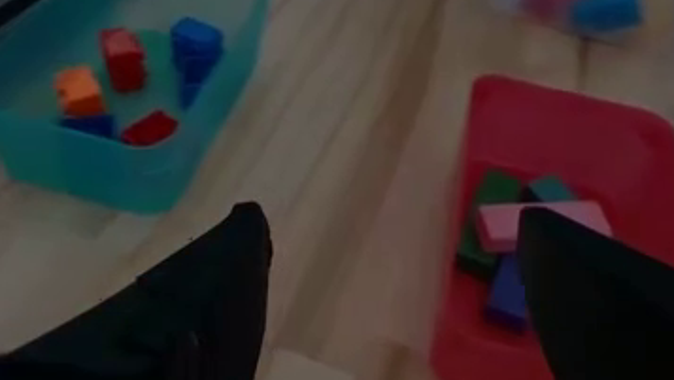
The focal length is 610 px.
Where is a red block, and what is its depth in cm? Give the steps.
Position in the image: (123, 53)
Edges: (117, 28), (130, 90)
Apparent size = √((130 − 117)² + (90 − 28)²) = 63 px
True size ≈ 4.3 cm
Distance from the camera = focal length × true size / apparent size = 610 × 4.3 / 63 = 41.6 cm
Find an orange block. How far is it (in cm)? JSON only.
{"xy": [82, 99], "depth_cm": 37.4}
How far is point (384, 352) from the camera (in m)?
0.315
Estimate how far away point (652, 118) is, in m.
0.372
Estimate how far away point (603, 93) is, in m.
0.494
